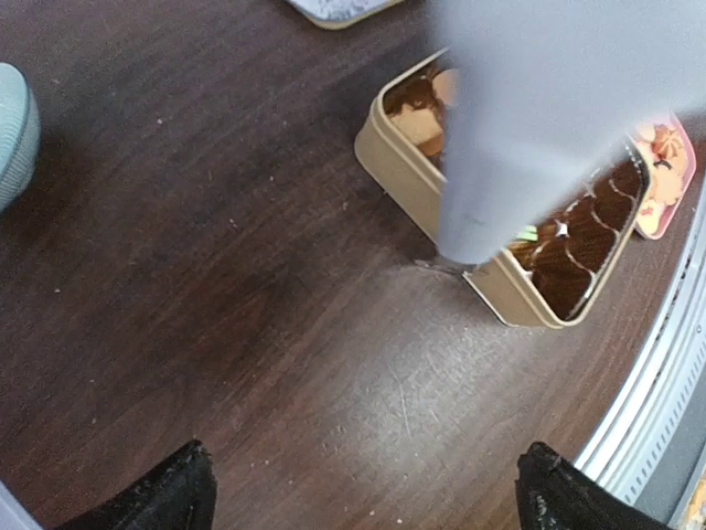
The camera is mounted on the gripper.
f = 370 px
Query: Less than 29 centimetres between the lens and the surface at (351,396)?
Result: Yep
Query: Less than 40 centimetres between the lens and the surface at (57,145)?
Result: Yep
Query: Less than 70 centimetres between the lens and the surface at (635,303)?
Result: Yep
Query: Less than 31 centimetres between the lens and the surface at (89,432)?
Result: Yep
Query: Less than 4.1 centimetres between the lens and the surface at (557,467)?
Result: Nope
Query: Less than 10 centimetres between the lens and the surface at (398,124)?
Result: Nope
